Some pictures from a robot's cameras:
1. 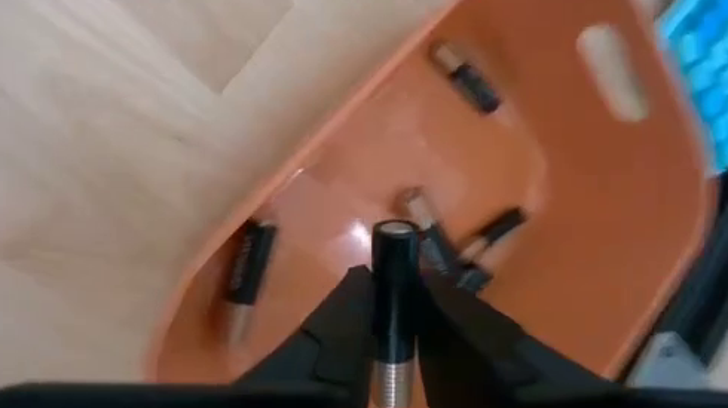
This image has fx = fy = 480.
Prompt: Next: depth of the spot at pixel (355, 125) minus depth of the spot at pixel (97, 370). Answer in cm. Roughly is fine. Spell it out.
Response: three centimetres

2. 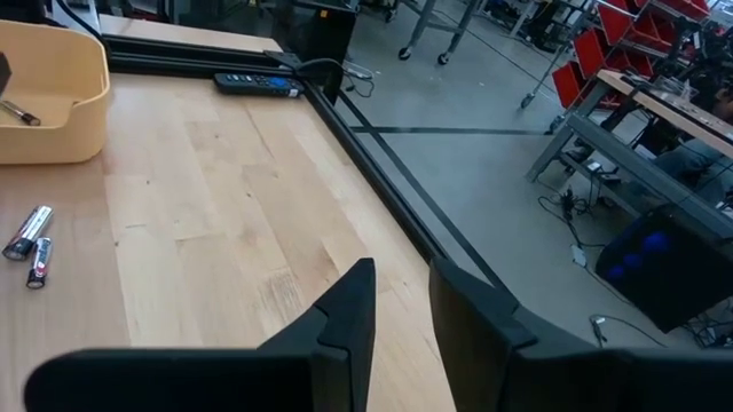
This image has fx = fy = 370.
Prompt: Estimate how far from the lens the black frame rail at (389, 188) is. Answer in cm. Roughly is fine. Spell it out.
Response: forty-nine centimetres

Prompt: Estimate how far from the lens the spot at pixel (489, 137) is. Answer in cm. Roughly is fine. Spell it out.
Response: two hundred ninety-nine centimetres

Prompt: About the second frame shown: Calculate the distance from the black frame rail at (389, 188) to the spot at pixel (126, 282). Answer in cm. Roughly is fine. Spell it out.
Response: thirty-one centimetres

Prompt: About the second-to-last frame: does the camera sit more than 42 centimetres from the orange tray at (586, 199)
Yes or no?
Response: no

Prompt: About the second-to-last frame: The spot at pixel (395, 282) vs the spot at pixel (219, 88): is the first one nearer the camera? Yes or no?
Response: yes

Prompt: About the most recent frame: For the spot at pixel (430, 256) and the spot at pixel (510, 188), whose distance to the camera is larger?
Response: the spot at pixel (510, 188)

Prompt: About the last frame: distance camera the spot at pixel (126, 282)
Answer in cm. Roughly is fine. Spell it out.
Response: thirty centimetres

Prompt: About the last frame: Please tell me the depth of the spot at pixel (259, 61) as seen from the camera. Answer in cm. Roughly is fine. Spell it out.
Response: sixty-three centimetres

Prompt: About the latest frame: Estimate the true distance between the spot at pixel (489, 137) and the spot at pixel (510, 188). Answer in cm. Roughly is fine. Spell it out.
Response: sixty-five centimetres

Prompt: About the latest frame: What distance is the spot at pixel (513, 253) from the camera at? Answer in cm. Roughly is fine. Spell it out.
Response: one hundred ninety-eight centimetres

